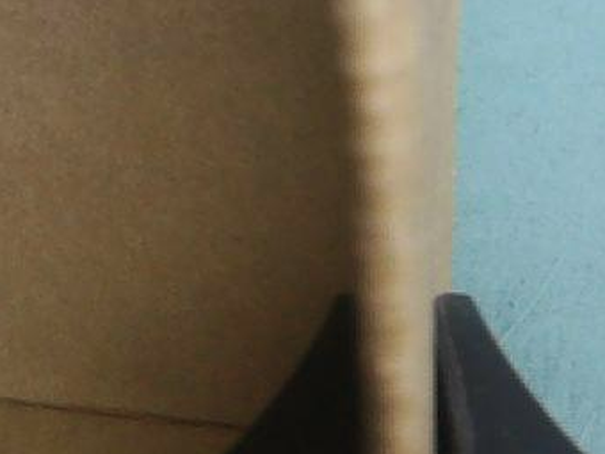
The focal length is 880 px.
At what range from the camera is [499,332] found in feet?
1.10

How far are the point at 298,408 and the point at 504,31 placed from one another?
0.946ft

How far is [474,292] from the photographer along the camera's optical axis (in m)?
0.34

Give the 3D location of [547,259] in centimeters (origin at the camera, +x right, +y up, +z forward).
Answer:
(9.5, -1.3, 33.7)

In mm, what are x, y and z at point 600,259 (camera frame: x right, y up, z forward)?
(115, -13, 335)

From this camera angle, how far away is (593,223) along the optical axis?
337 mm

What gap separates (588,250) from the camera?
33.6 centimetres

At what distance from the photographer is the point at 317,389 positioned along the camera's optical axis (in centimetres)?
9.5

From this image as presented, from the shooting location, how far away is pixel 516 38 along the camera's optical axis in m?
0.35

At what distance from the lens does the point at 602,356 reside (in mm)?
330

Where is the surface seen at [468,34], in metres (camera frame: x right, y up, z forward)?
(0.068, 0.079, 0.351)

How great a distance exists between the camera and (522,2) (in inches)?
13.80

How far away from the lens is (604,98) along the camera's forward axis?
0.34 metres
